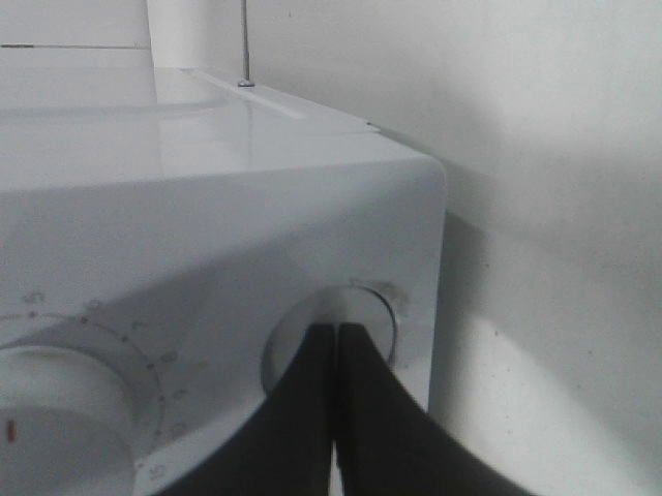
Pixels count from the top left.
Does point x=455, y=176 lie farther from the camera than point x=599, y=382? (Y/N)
Y

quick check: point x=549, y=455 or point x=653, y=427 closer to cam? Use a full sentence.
In this photo, of point x=549, y=455 and point x=653, y=427, the one closer to the camera is point x=653, y=427.

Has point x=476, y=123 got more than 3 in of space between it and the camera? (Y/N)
Y

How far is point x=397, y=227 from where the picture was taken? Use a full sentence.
Point x=397, y=227 lies at roughly 4.7 in from the camera.

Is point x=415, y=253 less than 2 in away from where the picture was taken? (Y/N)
N

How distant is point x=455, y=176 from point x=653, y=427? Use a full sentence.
A string stretched from point x=653, y=427 to point x=455, y=176 would measure 3.0 in.

